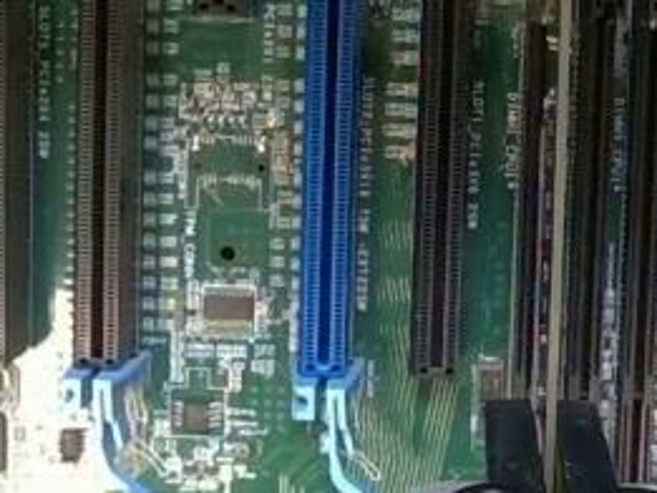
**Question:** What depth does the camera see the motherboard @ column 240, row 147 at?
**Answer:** Depth: 19.1 cm.

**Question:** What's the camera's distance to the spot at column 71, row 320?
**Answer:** Roughly 19.9 cm.

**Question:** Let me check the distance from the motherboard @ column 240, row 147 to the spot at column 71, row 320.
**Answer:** Around 4.6 cm, point to point.

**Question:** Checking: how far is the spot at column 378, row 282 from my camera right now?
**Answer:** Close to 19.2 cm.

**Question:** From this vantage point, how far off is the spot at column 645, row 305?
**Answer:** The camera is 18.4 cm from the spot at column 645, row 305.

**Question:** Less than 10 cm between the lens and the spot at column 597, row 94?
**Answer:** no

